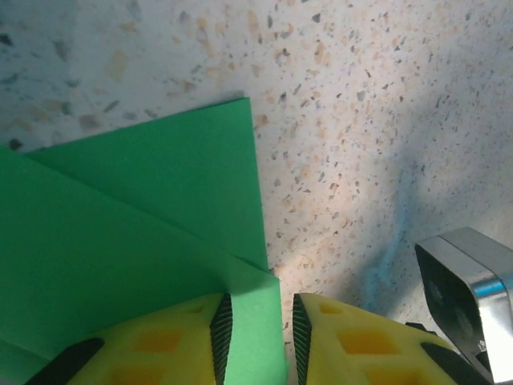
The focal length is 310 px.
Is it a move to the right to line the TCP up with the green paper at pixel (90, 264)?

No.

